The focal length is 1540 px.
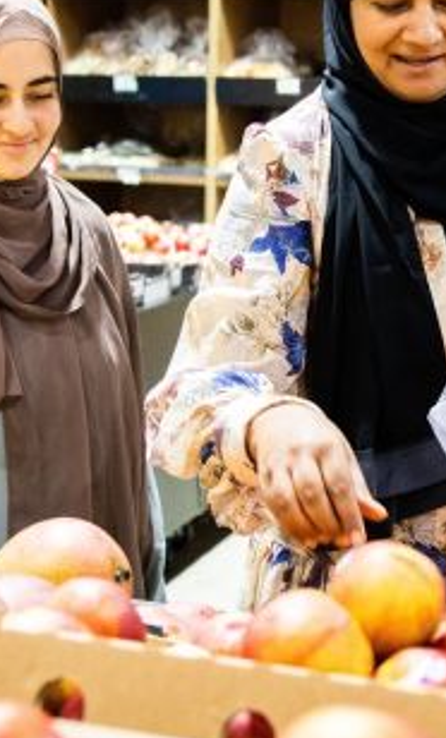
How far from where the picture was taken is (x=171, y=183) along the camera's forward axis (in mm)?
7443

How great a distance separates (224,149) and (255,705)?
6019 millimetres

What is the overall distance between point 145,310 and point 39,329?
225cm

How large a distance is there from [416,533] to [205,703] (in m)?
0.97

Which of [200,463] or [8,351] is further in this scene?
[8,351]

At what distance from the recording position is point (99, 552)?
1.49 m

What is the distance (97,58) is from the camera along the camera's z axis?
712 cm

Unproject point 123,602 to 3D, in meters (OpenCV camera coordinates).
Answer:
(-0.08, 0.20, 1.30)

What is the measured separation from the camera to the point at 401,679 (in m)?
1.16

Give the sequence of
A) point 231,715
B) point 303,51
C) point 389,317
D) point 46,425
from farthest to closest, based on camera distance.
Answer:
point 303,51 → point 46,425 → point 389,317 → point 231,715

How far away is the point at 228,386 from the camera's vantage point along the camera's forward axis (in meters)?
1.77

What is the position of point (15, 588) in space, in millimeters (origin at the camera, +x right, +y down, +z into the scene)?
(-183, 194, 1354)

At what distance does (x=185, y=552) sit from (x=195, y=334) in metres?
3.53

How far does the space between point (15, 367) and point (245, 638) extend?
4.48 feet

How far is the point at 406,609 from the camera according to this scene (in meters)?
1.24

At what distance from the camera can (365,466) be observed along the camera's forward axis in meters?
1.97

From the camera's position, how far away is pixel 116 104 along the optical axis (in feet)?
25.0

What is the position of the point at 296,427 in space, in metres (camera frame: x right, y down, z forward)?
(0.07, 0.06, 1.51)

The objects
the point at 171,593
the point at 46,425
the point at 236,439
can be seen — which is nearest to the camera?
the point at 236,439

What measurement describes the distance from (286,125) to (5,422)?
0.73 metres

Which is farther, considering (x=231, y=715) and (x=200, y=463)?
(x=200, y=463)

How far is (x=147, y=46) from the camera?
23.3 feet

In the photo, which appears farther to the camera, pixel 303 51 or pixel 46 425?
pixel 303 51
